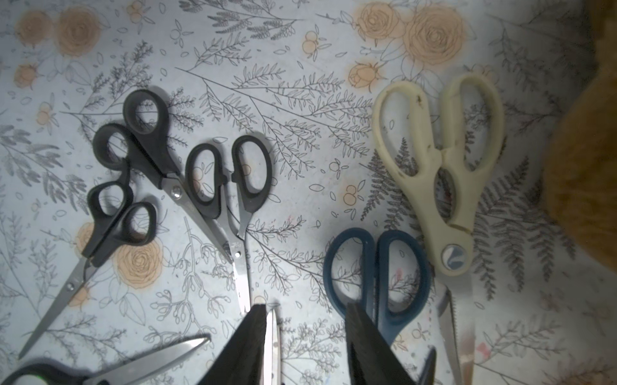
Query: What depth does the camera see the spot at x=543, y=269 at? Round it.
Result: about 0.14 metres
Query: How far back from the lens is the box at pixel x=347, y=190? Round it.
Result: not in view
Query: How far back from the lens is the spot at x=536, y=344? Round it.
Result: about 0.14 metres
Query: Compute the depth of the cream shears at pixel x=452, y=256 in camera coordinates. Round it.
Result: about 0.14 metres
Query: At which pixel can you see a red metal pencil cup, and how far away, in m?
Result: no red metal pencil cup in this image
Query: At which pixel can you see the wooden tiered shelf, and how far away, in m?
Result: not found
